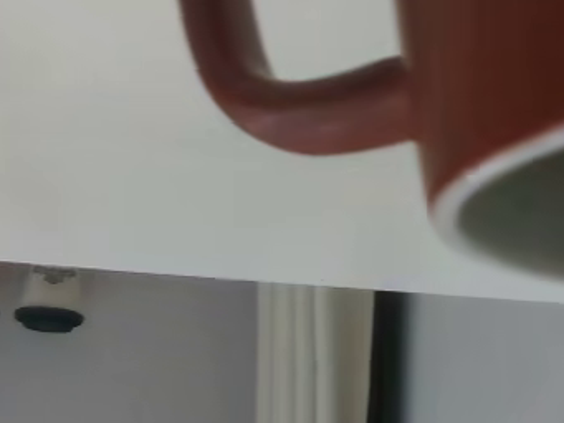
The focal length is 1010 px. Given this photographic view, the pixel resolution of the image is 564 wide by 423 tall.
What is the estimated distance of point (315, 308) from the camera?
3.823 ft

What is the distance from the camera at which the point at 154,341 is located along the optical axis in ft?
5.109

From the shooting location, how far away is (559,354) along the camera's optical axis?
74.2 cm

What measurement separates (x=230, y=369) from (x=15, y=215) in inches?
43.32

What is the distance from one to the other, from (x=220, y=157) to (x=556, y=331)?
1.395ft

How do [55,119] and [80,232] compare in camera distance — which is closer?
[55,119]

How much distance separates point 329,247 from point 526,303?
0.330m

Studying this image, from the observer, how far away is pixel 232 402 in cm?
156.8

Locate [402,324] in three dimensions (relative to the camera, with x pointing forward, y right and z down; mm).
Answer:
(1167, 140, 132)

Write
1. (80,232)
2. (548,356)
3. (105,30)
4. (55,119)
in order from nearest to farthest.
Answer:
(105,30) → (55,119) → (80,232) → (548,356)

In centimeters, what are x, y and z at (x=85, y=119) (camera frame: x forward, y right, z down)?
(37.9, -7.2, -3.3)

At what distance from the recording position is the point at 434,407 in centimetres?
102.8

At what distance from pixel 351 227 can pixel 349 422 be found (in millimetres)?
676

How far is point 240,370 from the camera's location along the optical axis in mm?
1579

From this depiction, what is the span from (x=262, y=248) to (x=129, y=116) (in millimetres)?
189

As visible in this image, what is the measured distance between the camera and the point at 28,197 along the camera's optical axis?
473 millimetres

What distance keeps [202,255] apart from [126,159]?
16.1cm

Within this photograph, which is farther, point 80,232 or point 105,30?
point 80,232

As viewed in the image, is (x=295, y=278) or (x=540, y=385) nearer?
(x=295, y=278)

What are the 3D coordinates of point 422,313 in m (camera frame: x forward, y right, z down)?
(1.092, 0.153, 0.111)

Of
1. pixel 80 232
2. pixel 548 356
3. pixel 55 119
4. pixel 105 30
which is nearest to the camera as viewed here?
pixel 105 30

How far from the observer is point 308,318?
46.43 inches

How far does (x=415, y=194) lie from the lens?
0.452 metres
